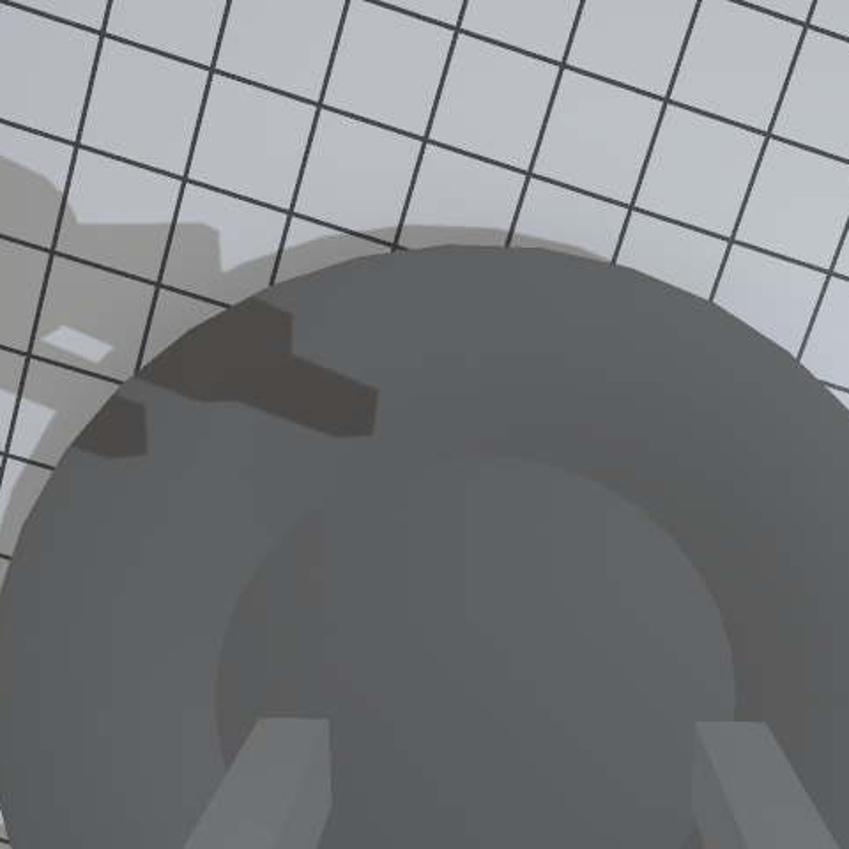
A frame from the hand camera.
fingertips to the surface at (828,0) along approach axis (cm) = 11
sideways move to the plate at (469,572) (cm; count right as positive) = -1
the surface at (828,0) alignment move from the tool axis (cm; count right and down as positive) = 7, -12
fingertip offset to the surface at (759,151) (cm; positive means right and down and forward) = 6, -9, 11
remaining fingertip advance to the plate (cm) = 10
